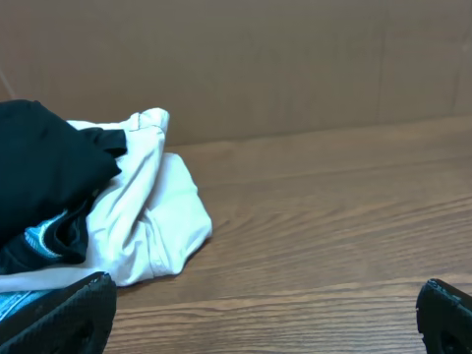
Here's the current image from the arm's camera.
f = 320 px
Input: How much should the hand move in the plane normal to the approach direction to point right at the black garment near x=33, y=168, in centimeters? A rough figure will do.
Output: Shift 22cm left and 5cm down.
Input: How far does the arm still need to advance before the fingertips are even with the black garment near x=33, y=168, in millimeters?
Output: 200mm in the pointing direction.
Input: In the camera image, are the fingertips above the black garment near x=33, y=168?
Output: No.
